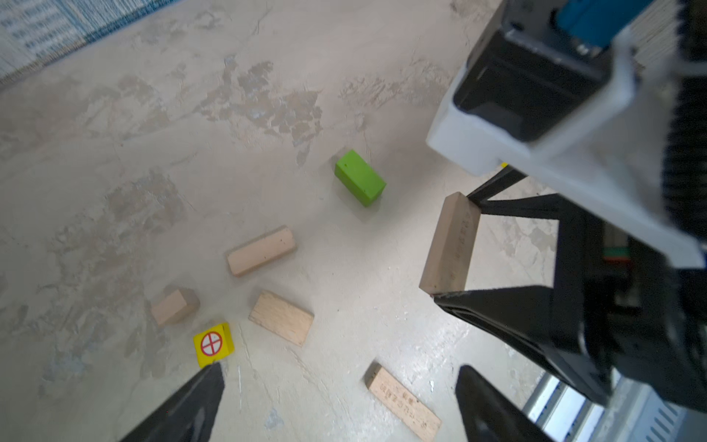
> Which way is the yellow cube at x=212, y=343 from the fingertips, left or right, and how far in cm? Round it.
Left: 12 cm
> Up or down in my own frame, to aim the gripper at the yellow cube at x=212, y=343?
Down
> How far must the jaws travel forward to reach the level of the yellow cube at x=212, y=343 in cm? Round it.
11 cm
